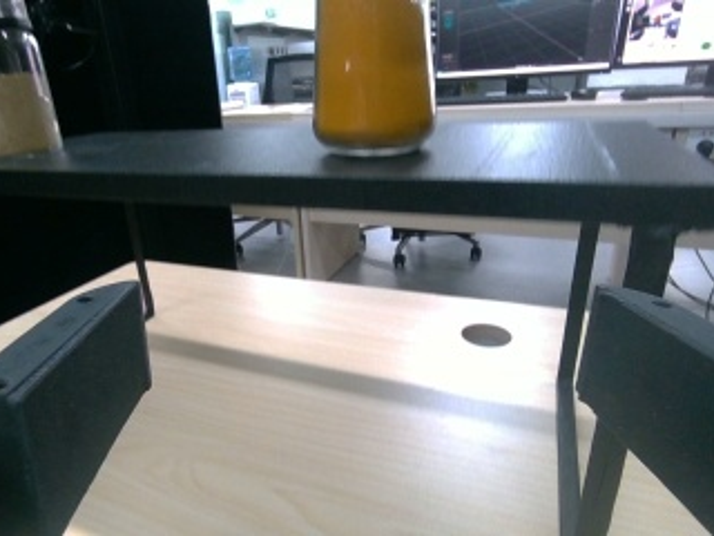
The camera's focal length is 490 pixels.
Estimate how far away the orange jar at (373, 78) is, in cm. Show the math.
True size ≈ 5.8 cm
Opposite edges: (315, 78), (431, 78)
Size in pixels = 431 - 315 = 116 px
Distance = focal length * true size / size in pixels = 490 * 5.8 / 116 = 24.5 cm
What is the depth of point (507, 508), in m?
0.262
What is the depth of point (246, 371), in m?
0.399
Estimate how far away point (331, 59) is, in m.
0.241
